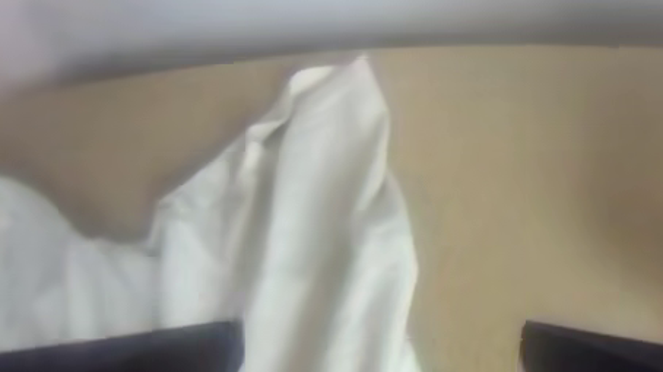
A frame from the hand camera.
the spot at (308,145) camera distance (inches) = 13.6
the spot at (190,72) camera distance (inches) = 19.3
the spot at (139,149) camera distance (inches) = 17.5
